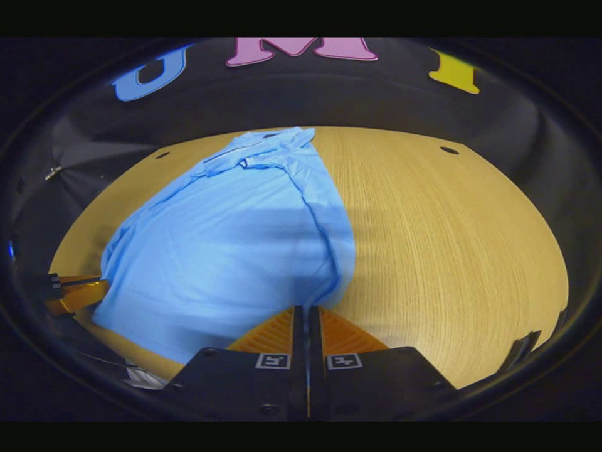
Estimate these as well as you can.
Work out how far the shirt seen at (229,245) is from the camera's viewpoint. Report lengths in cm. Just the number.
20.7
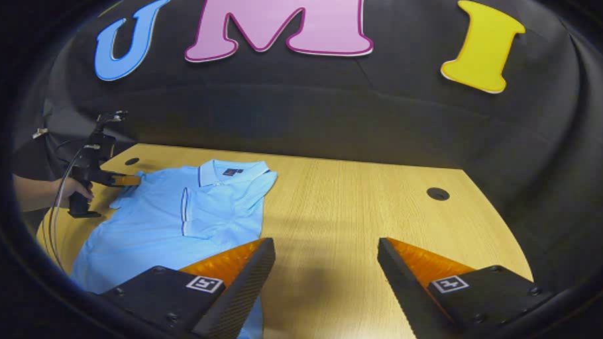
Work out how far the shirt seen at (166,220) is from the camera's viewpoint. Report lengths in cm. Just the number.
32.2
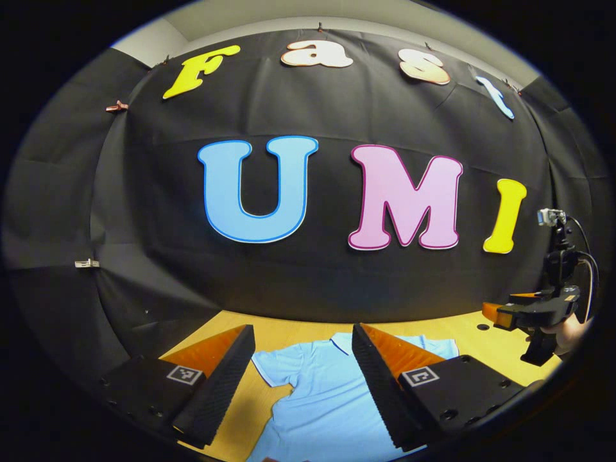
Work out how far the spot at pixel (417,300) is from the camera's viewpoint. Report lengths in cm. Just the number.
56.0
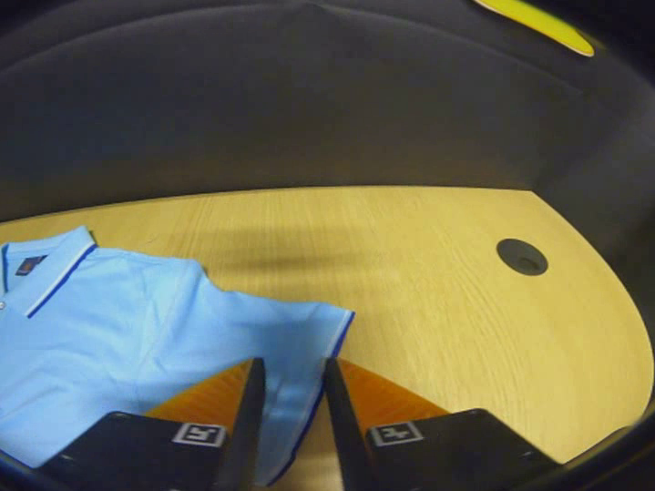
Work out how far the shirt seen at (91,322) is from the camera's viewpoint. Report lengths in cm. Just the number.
14.9
